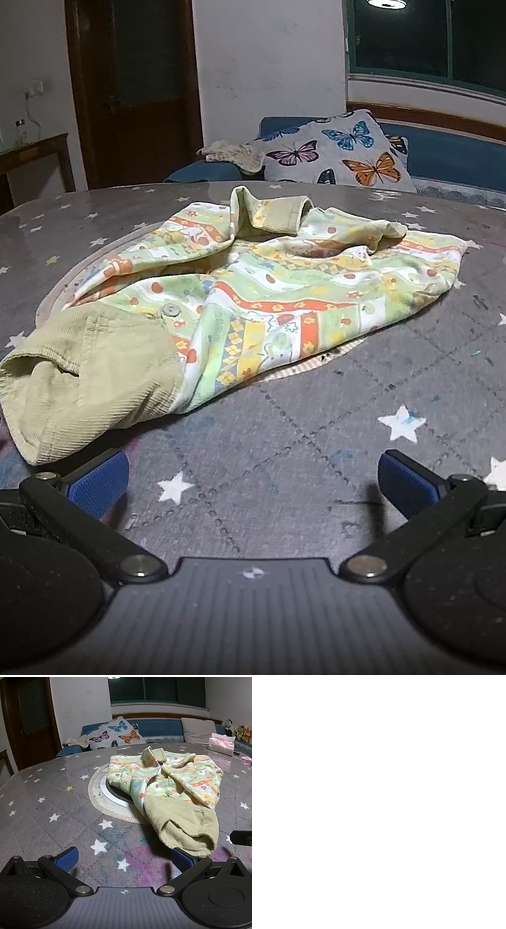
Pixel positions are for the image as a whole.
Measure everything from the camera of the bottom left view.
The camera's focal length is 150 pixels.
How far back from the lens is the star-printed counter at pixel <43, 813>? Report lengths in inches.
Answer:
10.2 inches
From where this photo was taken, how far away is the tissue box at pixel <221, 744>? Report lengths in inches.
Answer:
19.2 inches
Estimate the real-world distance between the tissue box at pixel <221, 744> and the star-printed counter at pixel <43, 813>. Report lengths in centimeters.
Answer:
68.7 centimeters
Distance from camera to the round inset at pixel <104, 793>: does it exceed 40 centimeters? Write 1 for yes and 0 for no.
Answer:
0
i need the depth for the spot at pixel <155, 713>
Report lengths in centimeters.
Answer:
196.5 centimeters
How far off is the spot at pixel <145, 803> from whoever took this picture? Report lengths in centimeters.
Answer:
20.6 centimeters
